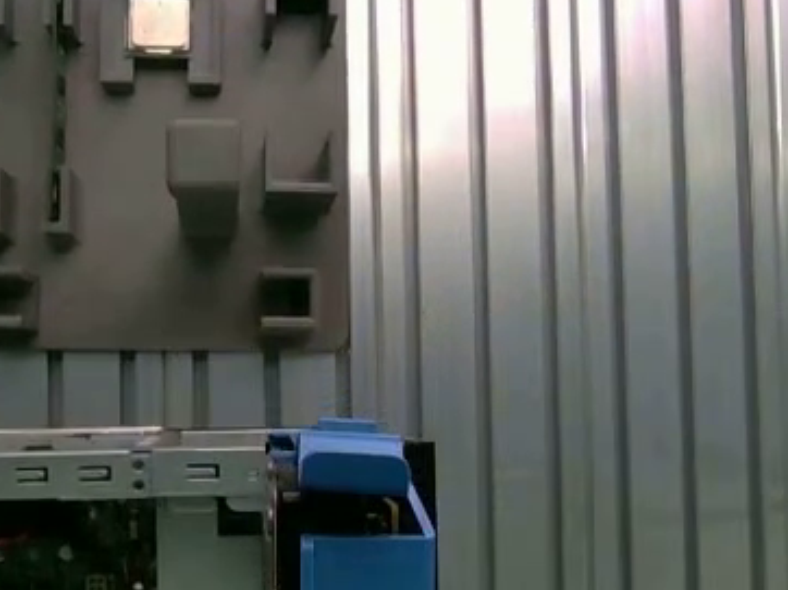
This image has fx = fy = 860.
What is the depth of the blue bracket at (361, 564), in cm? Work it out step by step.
True size ≈ 2.0 cm
Endpoints: (302, 565), (435, 564)
Apparent size = √((435 - 302)² + (565 - 564)²) = 133 px
Depth = focal length × true size / apparent size = 860 × 2.0 / 133 = 12.9 cm
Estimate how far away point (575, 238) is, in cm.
49.2
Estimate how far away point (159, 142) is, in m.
0.472
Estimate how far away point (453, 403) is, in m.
0.483
